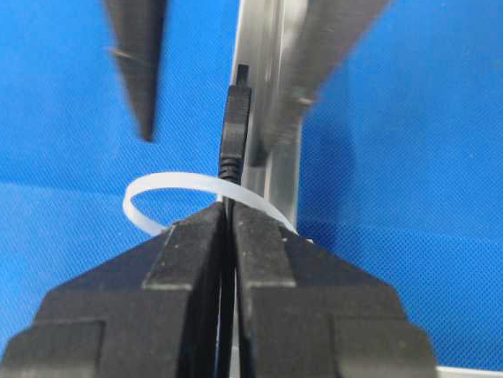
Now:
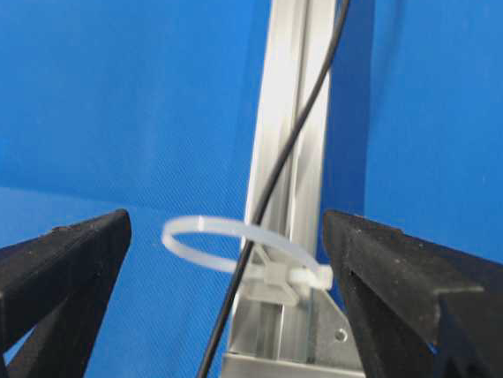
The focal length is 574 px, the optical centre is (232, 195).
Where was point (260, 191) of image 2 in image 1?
hidden
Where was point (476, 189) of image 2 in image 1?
[465, 168]
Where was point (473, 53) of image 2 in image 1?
[453, 33]
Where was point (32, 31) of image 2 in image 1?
out of view
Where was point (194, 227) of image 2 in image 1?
[157, 185]
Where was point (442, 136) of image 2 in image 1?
[426, 115]
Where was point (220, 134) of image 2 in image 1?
[190, 117]
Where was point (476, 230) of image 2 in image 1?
[467, 210]
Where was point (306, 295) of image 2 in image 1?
hidden
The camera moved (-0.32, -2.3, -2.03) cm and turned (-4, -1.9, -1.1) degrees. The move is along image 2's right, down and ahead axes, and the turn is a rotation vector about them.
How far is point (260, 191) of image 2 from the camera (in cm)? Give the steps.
In image 1: hidden, so can't triangulate
Depth by eye ≈ 22.9 cm
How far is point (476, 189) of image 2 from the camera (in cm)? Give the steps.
In image 1: (465, 168)
Lens distortion: small
Corrected for the turn = (465, 168) rotated by (4, 1.9, 1.1) degrees = (490, 132)
Shift in y = 132 − 189 = -57 px
Pixels from centre = 132 − 195 = -63 px
Depth = (focal length × move down − pixels from centre × move ahead) / shift = (574 × (-2.3) − (-63) × (-2.03)) / (-57) = (-1320.2 − 127.89) / (-57) = -1448.09 / (-57) = 25.4 cm
